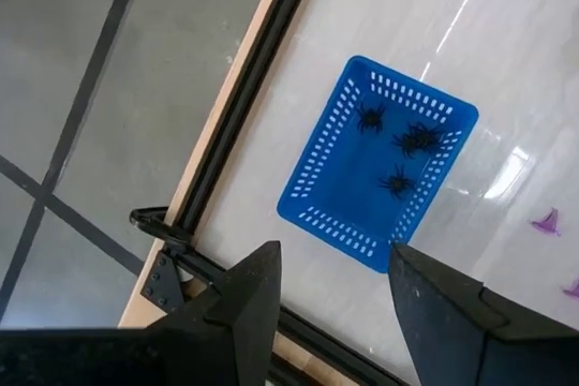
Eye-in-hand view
Side to side, the width of the blue basket near (x=376, y=164) is about 0.113 m.
The camera sees the blue basket near (x=376, y=164) at a depth of 0.338 m.
